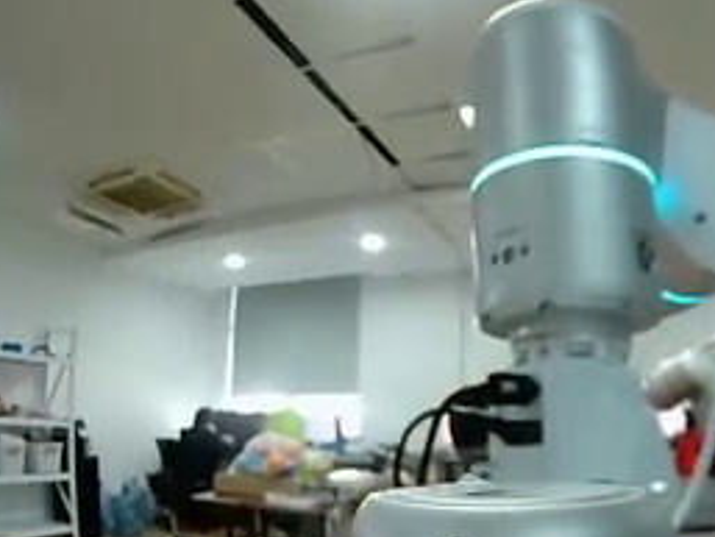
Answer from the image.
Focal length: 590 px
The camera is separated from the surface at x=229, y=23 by 2.45m.
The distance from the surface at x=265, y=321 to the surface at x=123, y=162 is 2.28m.
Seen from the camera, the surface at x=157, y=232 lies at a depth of 4.95m.
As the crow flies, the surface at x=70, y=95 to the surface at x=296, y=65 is 1.29m.
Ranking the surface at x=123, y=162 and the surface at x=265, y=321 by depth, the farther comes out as the surface at x=265, y=321.
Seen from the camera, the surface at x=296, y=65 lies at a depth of 2.74m.
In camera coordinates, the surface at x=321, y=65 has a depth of 2.76m.
